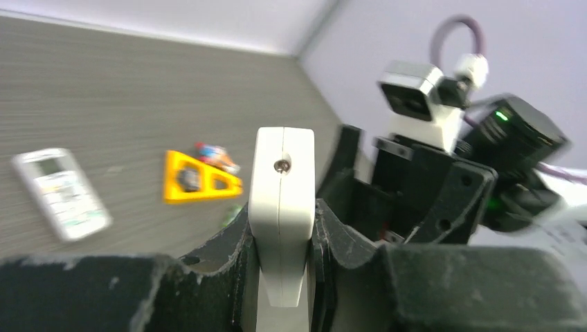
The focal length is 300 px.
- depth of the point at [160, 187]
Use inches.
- approx. 18.6in
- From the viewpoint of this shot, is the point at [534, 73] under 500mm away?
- no
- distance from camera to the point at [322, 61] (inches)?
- approx. 39.6in
